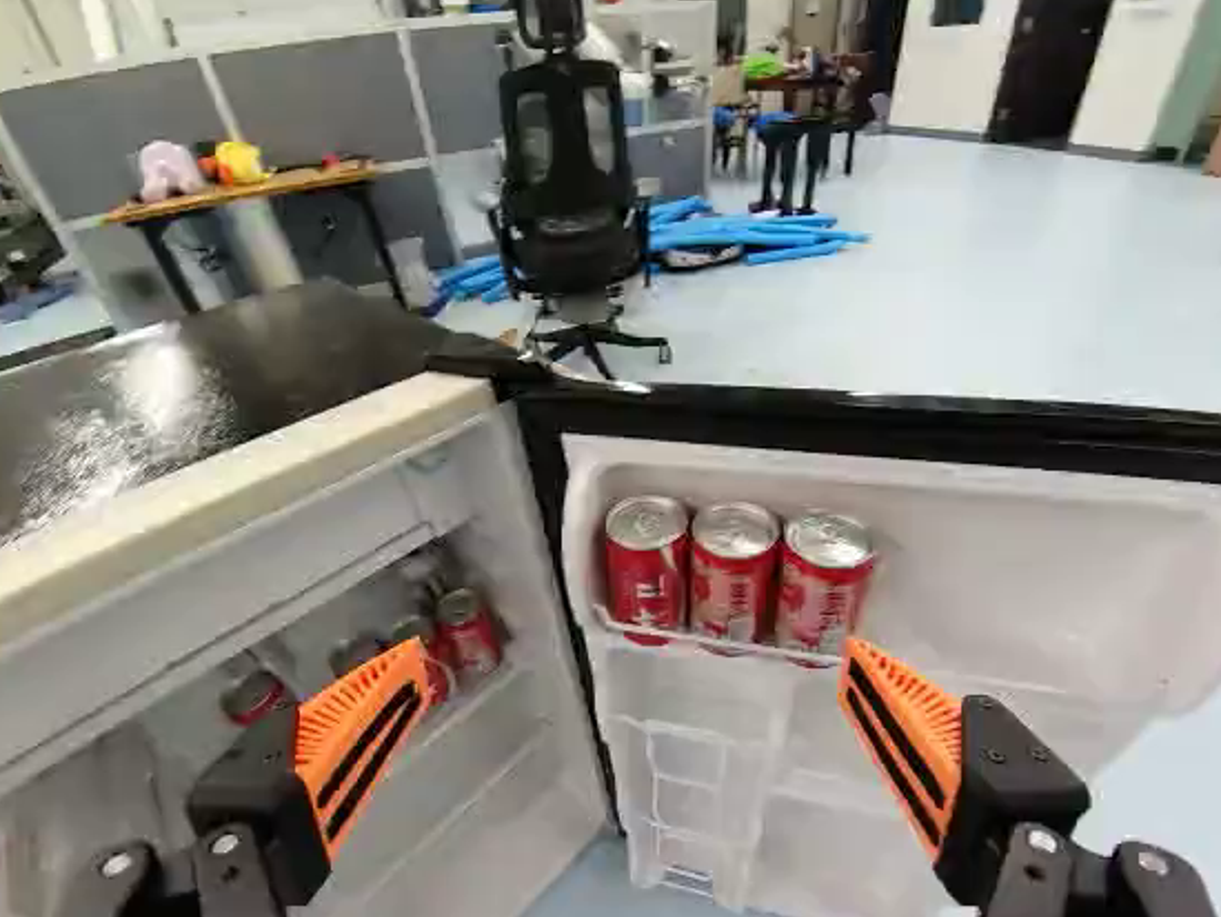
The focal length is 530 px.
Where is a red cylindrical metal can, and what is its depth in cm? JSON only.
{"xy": [647, 527], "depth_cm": 34.3}
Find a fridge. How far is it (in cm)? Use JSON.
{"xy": [1077, 553], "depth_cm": 30.4}
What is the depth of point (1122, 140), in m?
4.426
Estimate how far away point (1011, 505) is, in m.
0.300
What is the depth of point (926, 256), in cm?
294.0
